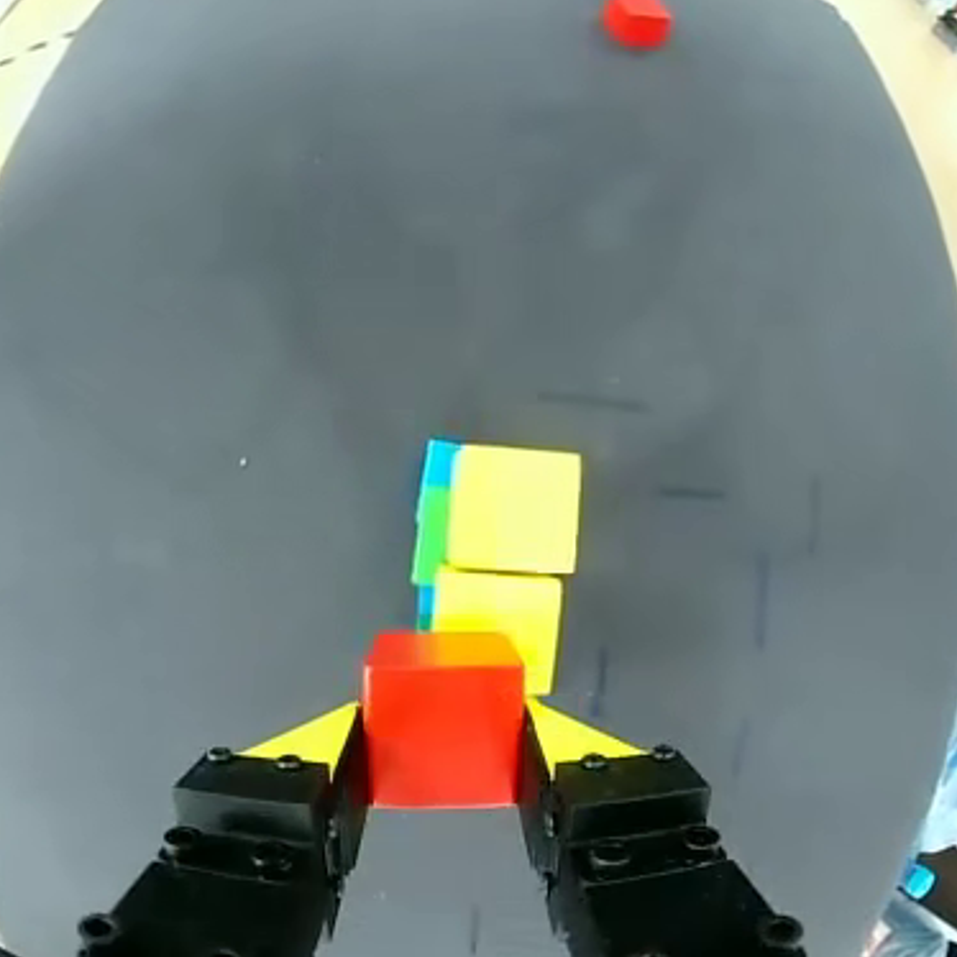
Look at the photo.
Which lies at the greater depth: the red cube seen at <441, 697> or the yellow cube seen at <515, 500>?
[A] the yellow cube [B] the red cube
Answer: A
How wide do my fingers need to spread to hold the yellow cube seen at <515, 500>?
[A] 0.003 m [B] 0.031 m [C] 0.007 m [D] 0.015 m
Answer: B
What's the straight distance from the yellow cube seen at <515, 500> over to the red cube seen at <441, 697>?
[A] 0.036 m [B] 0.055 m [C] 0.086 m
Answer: B
